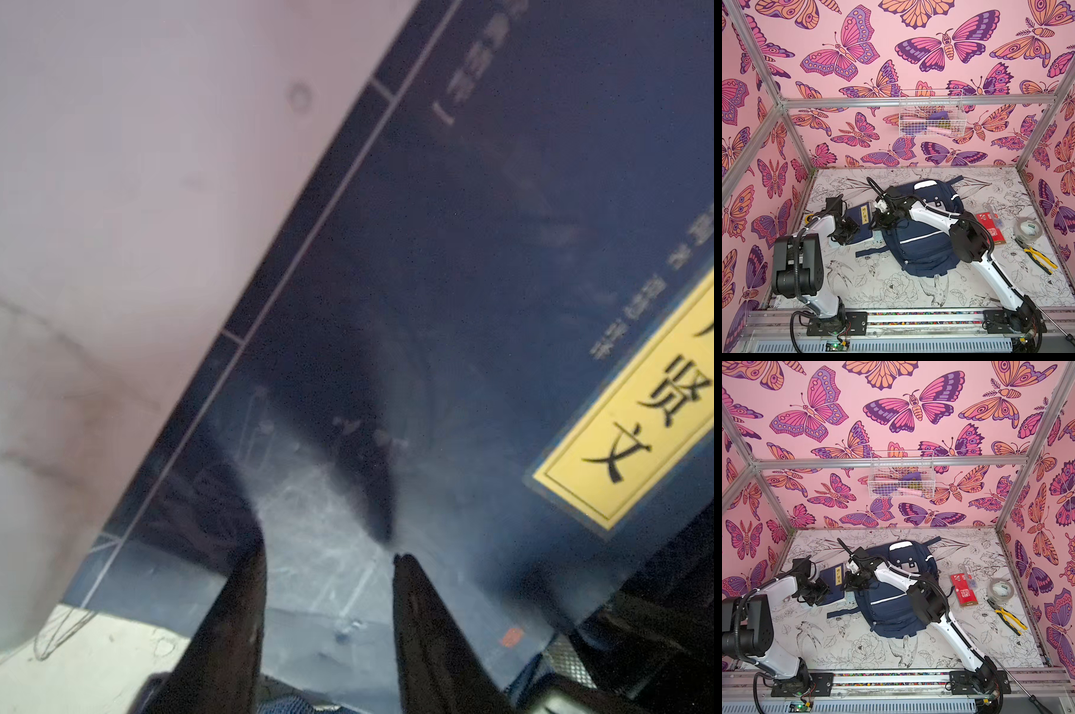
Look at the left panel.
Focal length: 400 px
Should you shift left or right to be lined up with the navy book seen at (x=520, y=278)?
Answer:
Right, I think.
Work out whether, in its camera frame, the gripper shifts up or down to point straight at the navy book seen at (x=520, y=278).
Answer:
Shift up, then it points at the navy book seen at (x=520, y=278).
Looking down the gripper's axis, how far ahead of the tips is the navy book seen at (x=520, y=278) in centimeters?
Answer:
Approx. 1.3 centimeters.
